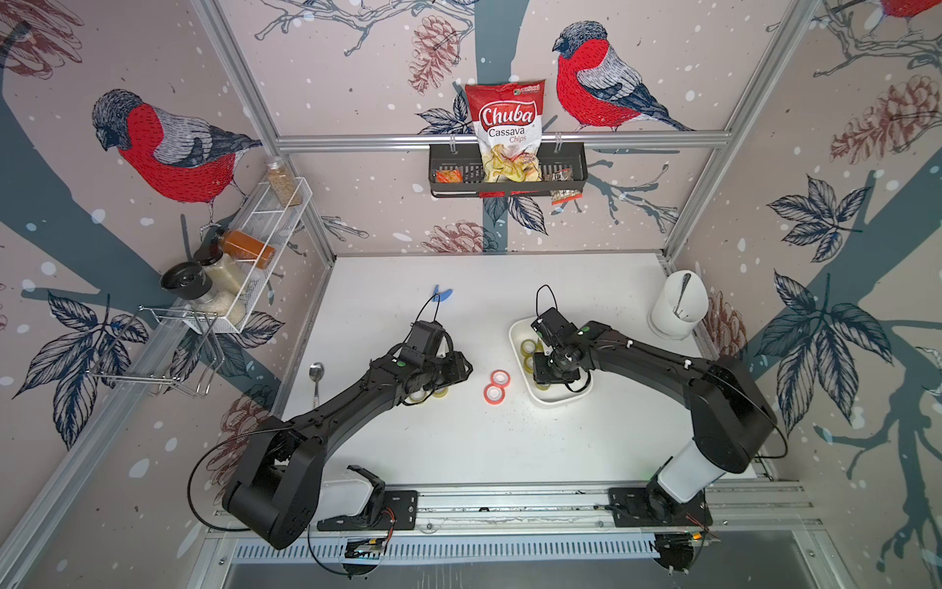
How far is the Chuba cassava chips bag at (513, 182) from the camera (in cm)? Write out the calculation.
Endpoints: (486, 182), (540, 182)
Actual size ≈ 13.6 cm
Size in pixels = 540 − 486 = 54 px
Focal length ≈ 360 px
Depth = focal length × actual size / size in pixels = 360 × 13.6 / 54 = 90.7 cm
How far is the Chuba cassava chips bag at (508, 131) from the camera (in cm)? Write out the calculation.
Endpoints: (474, 131), (542, 131)
Actual size ≈ 16.1 cm
Size in pixels = 542 − 474 = 68 px
Depth = focal length × actual size / size in pixels = 360 × 16.1 / 68 = 85.2 cm
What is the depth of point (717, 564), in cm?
69.3
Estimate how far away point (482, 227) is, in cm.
120.3
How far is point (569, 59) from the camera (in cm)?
83.5
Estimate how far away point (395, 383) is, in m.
0.593
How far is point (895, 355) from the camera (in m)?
0.595
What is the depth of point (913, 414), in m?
0.564
